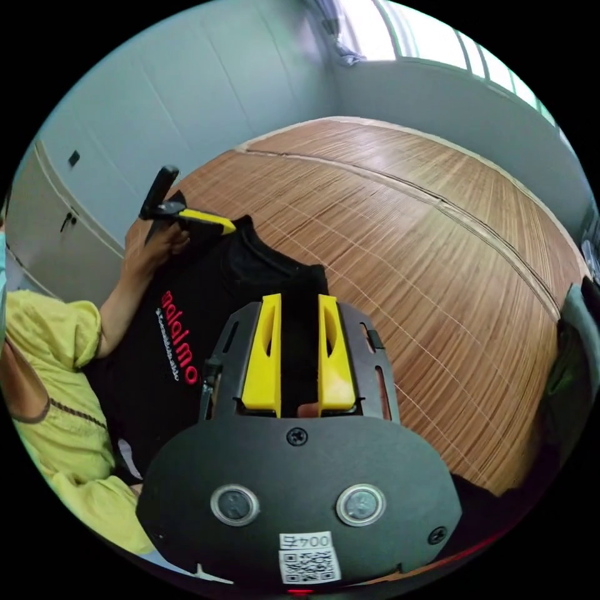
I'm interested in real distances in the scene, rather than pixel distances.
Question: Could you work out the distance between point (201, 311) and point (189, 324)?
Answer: 3.6 centimeters.

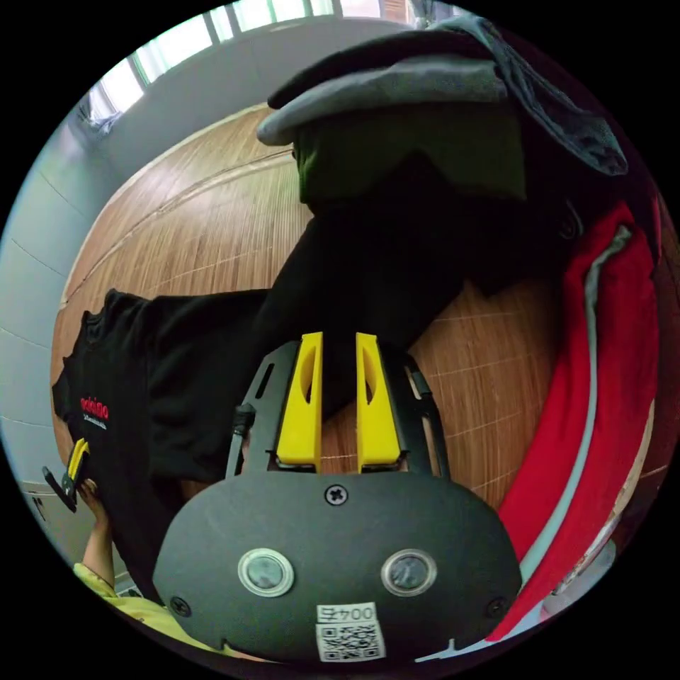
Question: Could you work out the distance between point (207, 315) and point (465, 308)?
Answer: 29.2 centimeters.

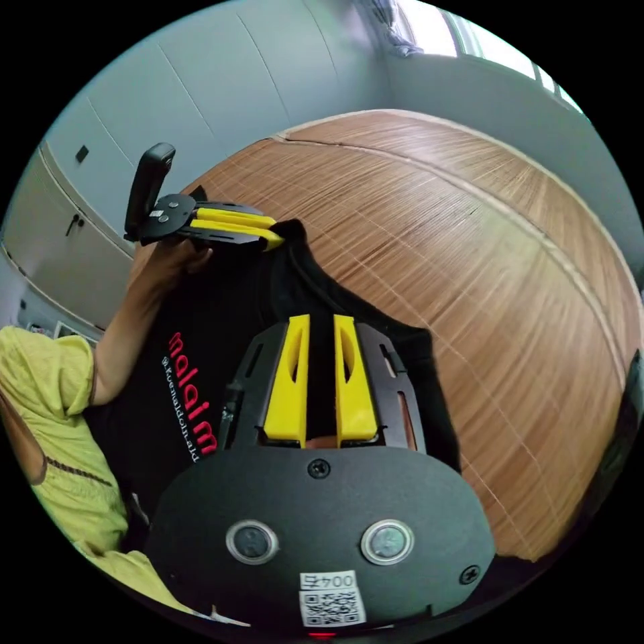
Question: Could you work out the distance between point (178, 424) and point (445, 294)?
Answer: 37.8 centimeters.

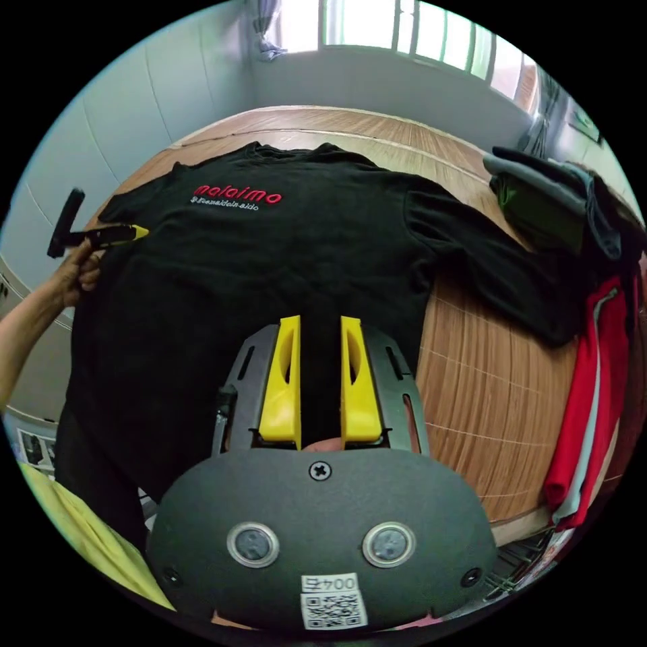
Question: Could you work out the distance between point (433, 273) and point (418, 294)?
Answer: 4.4 centimeters.

